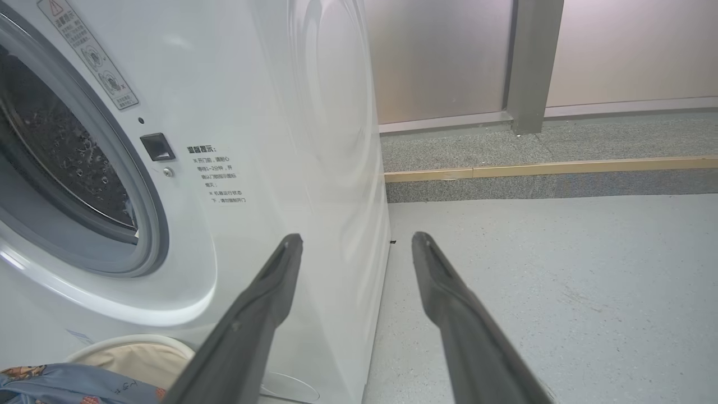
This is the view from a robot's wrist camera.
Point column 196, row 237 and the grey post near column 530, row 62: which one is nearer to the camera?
point column 196, row 237

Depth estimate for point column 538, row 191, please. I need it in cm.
About 82.7cm from the camera.

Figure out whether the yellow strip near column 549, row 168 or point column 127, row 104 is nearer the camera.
Point column 127, row 104 is closer.

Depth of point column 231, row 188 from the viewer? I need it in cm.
20.5cm.

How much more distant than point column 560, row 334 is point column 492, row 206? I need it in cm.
I'd say 34.1cm.

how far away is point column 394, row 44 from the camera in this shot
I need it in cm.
Close to 95.3cm.

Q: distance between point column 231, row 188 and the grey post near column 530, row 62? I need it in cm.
101.3cm or so.

